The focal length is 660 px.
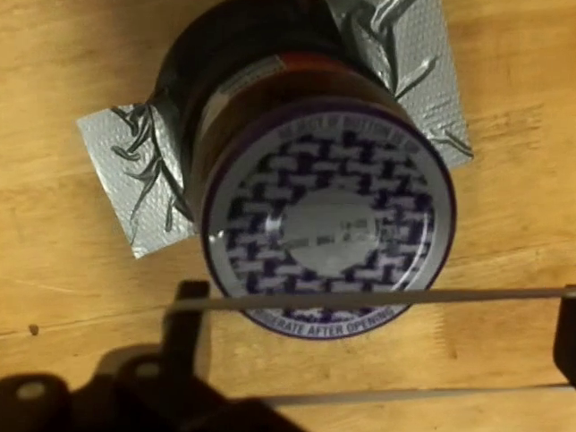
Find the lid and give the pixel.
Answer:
(330, 228)

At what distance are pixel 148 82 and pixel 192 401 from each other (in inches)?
7.75

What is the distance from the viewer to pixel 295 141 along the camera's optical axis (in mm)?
171

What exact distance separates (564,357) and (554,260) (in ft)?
0.615

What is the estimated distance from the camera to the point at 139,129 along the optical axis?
0.928 feet

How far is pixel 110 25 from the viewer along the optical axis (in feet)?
0.872

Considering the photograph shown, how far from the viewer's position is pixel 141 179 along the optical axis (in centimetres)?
29.2

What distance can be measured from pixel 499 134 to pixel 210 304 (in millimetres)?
203

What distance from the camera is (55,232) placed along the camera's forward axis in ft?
0.979

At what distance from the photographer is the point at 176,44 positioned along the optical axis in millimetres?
271

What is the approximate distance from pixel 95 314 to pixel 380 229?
0.186 metres

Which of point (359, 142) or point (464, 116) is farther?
point (464, 116)

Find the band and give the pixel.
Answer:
(492, 295)

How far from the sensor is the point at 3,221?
0.961ft

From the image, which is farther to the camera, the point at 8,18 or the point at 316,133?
the point at 8,18

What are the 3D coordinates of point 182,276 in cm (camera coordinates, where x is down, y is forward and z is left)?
(2.9, 31.5, 5.1)

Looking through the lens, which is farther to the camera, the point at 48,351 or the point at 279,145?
the point at 48,351

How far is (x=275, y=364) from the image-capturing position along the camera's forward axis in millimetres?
341

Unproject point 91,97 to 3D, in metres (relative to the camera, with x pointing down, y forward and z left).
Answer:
(-0.050, 0.276, 0.084)
